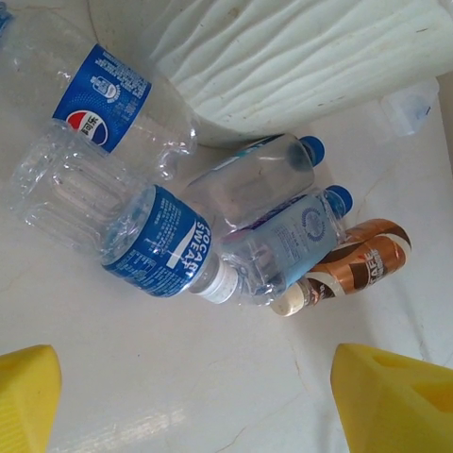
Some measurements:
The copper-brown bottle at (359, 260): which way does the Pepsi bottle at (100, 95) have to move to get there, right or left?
right
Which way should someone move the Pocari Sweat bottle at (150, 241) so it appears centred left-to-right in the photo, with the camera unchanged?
right
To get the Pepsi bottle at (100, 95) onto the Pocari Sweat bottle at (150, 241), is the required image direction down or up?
down
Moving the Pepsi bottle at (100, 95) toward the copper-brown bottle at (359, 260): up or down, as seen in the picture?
down
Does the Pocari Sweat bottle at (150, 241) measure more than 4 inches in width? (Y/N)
N
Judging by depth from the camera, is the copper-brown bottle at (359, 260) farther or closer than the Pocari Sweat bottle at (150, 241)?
farther
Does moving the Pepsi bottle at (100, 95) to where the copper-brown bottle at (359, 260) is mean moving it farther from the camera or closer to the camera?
farther
